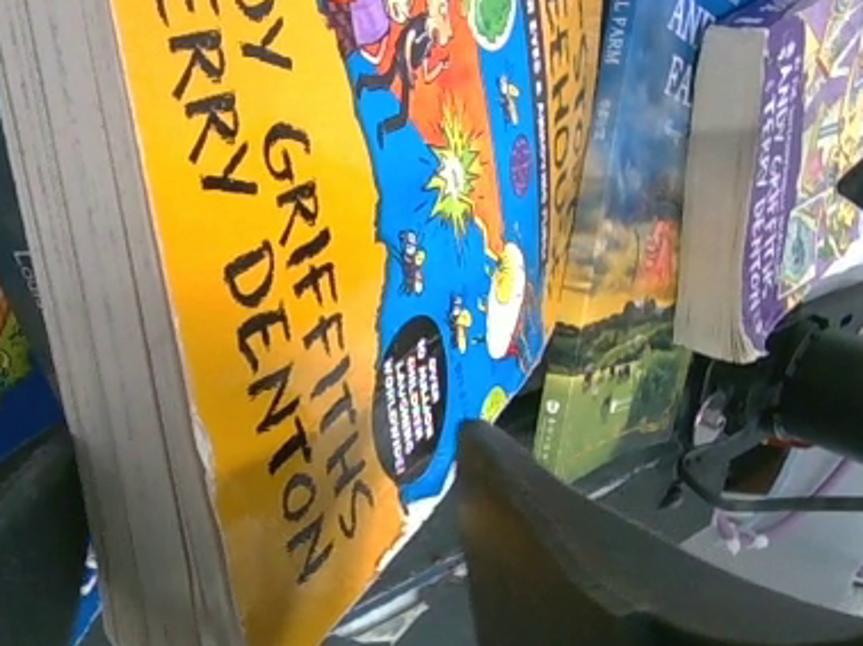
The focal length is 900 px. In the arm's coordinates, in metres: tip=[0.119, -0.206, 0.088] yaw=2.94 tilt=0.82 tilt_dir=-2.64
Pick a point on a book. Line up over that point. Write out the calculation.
Book: at (818, 74)
Going straight down, the gripper lands at: (275, 437)
Gap right in the picture ~ 0.288 m
Gap up in the picture ~ 0.036 m
Picture right, in the arm's axes = (cos(yaw), sin(yaw)) = (cos(2.94), sin(2.94)) = (-0.980, 0.200)
Picture up, in the arm's axes = (-sin(yaw), cos(yaw)) = (-0.200, -0.980)
Move = gap right * picture right + gap up * picture up = 0.288 * (-0.980, 0.200) + 0.036 * (-0.200, -0.980) = (-0.289, 0.022) m
New position = tip + move = (0.119, -0.206) + (-0.289, 0.022) = (-0.170, -0.184) m
Length of the move = sqrt((-0.289)**2 + 0.022**2) = 0.290 m
Lined up before the move (within 0.02 m)? 0.290 >= 0.02, so no
